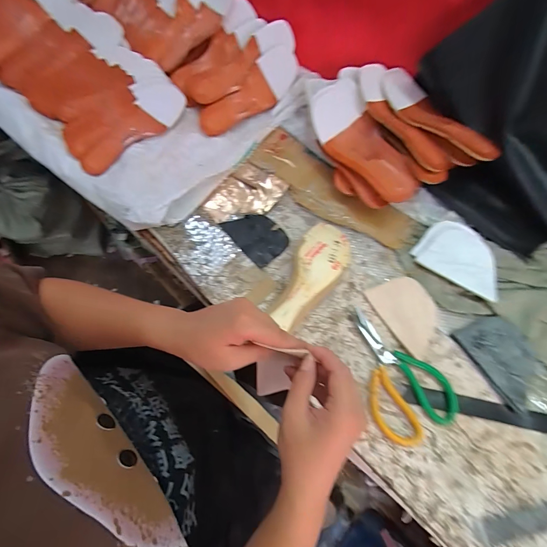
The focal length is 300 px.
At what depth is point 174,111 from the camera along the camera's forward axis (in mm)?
641

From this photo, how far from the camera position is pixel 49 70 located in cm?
65.8

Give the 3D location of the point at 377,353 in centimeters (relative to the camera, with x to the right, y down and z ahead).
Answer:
(15.1, 11.8, 44.1)

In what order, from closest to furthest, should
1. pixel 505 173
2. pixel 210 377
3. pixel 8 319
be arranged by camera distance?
pixel 8 319
pixel 210 377
pixel 505 173

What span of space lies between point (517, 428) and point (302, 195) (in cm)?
47.3

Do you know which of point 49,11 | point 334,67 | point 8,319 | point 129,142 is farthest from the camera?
point 49,11

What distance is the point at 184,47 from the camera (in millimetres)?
697

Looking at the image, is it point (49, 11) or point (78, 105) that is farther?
point (49, 11)

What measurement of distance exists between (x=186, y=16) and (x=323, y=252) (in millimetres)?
621

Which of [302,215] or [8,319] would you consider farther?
[302,215]

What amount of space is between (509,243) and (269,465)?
0.520 metres

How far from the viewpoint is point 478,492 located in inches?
14.65

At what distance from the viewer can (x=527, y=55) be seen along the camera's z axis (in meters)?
0.469

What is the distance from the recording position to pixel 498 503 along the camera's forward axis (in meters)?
0.367

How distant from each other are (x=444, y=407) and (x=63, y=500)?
1.438 feet

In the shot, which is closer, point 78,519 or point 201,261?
point 78,519

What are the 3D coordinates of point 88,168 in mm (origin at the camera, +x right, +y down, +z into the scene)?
(-351, -197, 577)

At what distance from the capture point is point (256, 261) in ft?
1.668

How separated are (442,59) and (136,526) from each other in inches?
28.50

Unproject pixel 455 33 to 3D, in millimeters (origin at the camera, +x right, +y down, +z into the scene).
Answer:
(276, -363, 487)

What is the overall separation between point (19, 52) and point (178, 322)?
793 millimetres

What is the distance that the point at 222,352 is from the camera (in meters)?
0.294

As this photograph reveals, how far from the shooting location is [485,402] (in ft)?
1.370
